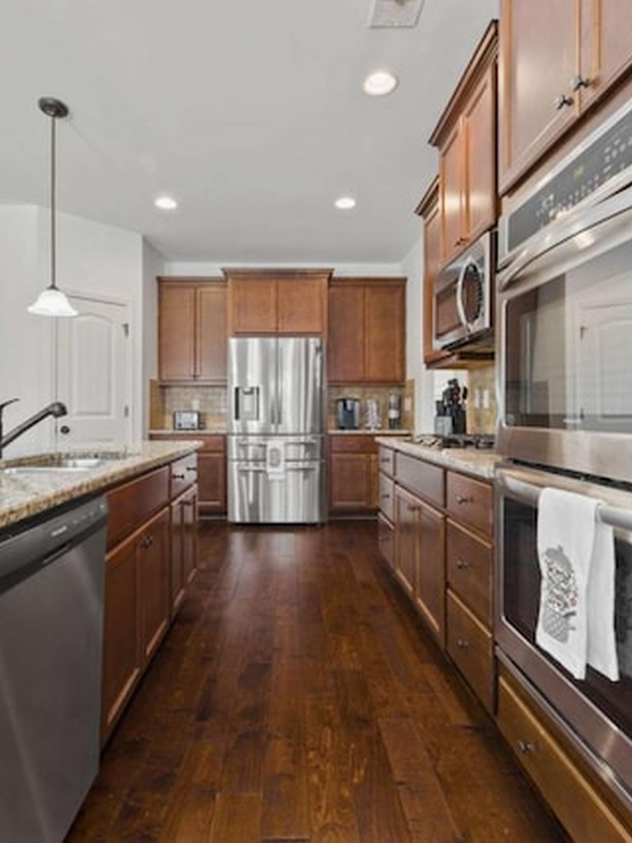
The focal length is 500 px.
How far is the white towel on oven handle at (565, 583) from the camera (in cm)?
99.2
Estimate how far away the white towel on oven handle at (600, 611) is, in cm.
89.4
